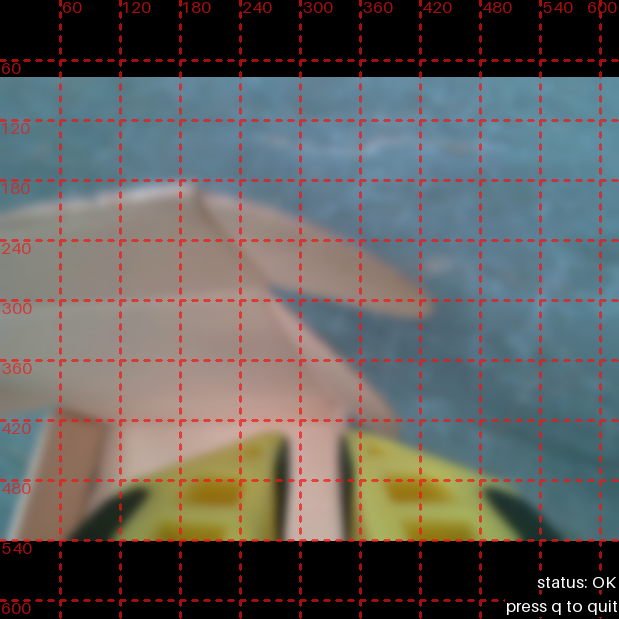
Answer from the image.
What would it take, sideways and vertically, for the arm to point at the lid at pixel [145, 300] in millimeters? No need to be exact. left 41 millimetres, up 34 millimetres
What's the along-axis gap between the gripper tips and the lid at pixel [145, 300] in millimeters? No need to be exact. 15 millimetres
